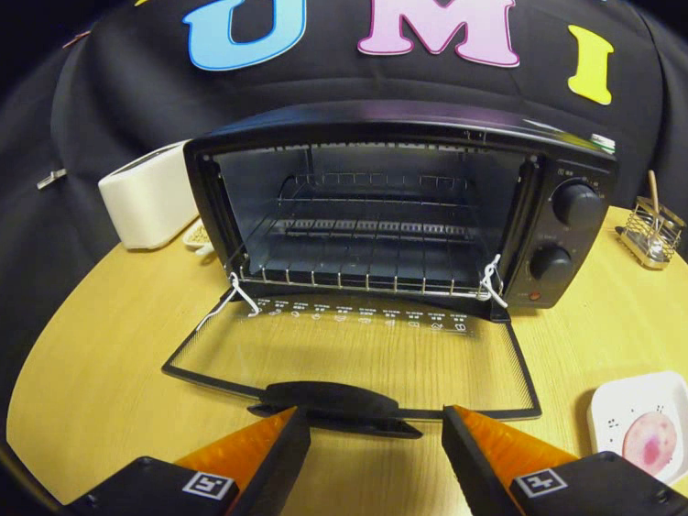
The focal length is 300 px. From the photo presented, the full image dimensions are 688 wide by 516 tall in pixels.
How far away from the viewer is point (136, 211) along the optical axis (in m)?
0.373

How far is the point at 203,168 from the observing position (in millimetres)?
214

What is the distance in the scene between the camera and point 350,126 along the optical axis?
17.6cm

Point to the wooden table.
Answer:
[107,361]

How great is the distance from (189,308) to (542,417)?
37.2 cm

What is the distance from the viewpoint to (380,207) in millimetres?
382

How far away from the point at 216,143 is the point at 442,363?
272mm

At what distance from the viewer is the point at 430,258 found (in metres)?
0.322

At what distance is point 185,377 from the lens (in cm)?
22.3

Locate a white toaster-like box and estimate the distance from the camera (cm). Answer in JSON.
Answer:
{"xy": [148, 196], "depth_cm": 37.5}

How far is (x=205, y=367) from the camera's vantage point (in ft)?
0.782

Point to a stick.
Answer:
(653,186)

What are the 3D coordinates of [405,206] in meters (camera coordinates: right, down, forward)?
(0.078, -0.078, 0.383)

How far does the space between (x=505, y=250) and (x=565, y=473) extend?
20.0 centimetres

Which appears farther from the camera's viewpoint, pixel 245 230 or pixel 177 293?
pixel 177 293

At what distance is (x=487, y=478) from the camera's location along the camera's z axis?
0.063 meters

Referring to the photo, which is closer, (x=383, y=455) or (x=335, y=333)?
(x=383, y=455)

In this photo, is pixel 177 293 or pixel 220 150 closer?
pixel 220 150

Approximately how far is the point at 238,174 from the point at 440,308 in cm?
24.2

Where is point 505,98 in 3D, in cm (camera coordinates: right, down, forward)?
(34.5, -43.7, 52.2)

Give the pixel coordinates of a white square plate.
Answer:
(671, 398)

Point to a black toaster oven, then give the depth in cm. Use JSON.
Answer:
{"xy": [400, 205], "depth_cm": 38.5}

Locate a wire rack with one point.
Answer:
(364, 256)
